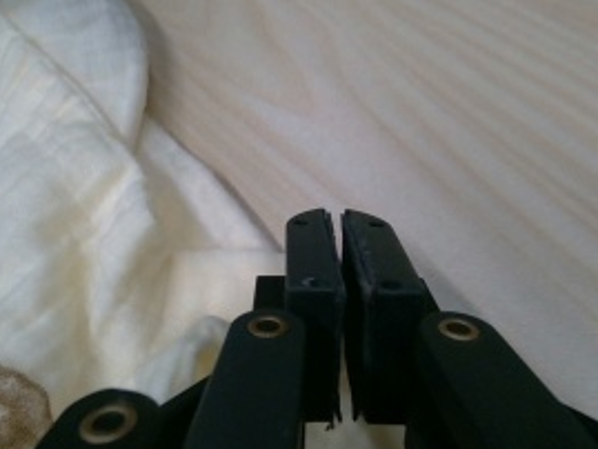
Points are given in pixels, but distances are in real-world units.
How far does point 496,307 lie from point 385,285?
0.054 metres

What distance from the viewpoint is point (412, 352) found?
0.073 meters

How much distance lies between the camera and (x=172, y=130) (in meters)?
0.152

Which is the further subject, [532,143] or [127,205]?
[532,143]

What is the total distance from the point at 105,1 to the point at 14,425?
12.8 cm

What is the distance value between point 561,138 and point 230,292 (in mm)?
102

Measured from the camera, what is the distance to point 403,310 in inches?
2.85

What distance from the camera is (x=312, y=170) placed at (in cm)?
13.9

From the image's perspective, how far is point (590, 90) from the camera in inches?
5.57

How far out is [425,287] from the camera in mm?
77

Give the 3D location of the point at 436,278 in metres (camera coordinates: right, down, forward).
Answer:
(0.034, 0.013, 0.121)

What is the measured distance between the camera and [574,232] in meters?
0.123

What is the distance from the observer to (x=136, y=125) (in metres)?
0.127

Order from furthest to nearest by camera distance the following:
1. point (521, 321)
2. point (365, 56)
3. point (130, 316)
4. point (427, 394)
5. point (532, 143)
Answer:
1. point (365, 56)
2. point (532, 143)
3. point (521, 321)
4. point (130, 316)
5. point (427, 394)

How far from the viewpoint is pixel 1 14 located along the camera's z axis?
159 mm

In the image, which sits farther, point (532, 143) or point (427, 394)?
point (532, 143)

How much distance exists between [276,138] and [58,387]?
90 mm

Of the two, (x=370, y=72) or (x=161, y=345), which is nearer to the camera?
(x=161, y=345)

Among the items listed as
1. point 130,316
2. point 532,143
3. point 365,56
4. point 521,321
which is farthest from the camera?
point 365,56

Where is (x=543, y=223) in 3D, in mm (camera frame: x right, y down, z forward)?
(62, 0, 124)

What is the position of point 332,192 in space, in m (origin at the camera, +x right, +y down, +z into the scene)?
(0.009, -0.009, 0.135)
